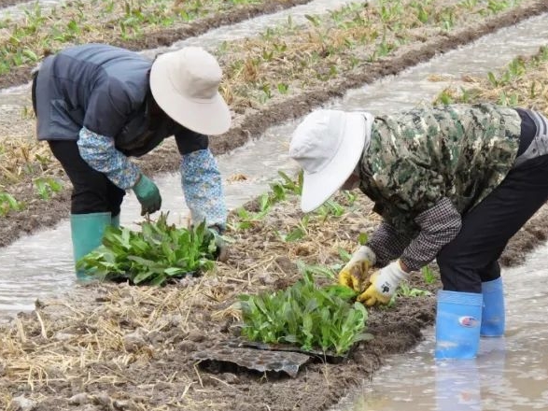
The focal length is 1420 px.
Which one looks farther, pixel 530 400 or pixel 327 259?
pixel 327 259

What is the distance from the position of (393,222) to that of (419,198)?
0.38 meters

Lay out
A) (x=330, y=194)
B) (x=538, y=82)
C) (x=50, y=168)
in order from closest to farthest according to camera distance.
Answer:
(x=330, y=194) < (x=50, y=168) < (x=538, y=82)

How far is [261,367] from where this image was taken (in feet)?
15.8

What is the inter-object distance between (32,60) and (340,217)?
4.62 metres

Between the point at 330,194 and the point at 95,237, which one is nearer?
the point at 330,194

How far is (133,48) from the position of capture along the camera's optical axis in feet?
36.7

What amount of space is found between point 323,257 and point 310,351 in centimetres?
120

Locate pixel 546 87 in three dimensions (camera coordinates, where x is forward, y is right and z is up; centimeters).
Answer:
(912, 177, 76)

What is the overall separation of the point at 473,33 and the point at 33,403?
7887 mm

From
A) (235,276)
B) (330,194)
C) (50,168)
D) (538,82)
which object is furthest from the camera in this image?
(538,82)

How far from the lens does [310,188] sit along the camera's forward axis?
4.63 metres

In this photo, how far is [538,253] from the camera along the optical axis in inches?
255

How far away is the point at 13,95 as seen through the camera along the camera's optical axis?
389 inches

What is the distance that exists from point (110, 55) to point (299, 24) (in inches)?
253

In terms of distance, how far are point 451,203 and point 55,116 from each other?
6.35 feet

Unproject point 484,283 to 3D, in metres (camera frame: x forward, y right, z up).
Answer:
(5.28, 0.78, -0.29)

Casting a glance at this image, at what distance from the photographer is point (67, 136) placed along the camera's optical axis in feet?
19.4

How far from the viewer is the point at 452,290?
16.3 ft

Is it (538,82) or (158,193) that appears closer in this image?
(158,193)

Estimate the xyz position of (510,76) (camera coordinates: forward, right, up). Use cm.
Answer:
(969, 162, 89)

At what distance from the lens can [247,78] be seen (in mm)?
9716

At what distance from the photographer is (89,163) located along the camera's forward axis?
581 centimetres
